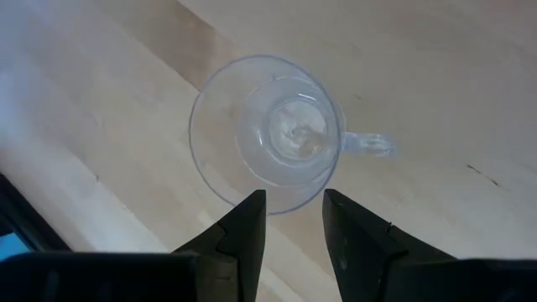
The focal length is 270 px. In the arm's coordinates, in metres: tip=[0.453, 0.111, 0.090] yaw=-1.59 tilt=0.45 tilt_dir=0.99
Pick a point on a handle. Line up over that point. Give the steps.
Handle: at (370, 143)
Where the gripper would land: (333, 167)
Offset right in the image ≈ 0.024 m
Offset up in the image ≈ 0.017 m
Image right, in the arm's axes = (cos(yaw), sin(yaw)) = (cos(-1.59), sin(-1.59)) = (-0.019, -1.000)
Image up, in the arm's axes = (-sin(yaw), cos(yaw)) = (1.000, -0.019)
Move = offset right × image right + offset up × image up = 0.024 × (-0.019, -1.000) + 0.017 × (1.000, -0.019) = (0.017, -0.024) m
Goal = tip + move = (0.453, 0.111) + (0.017, -0.024) = (0.470, 0.087) m
Distance to move = √(0.017² + (-0.024)²) = 0.029 m
Lined up before moving (within 0.02 m)? 0.029 ≥ 0.02, so no
